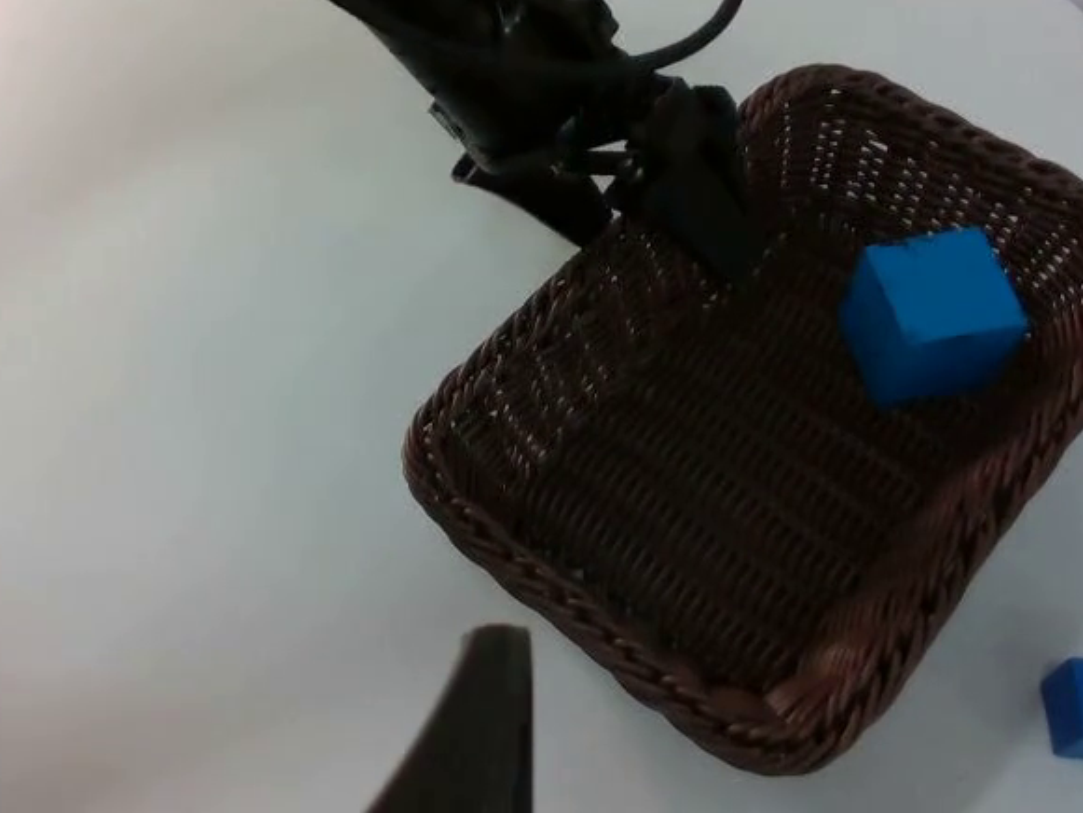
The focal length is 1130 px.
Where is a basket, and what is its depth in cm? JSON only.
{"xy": [664, 457], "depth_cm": 48.2}
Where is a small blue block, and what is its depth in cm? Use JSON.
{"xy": [932, 319], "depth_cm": 45.0}
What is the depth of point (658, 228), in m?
0.415
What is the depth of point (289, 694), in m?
0.445
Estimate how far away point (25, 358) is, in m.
0.535
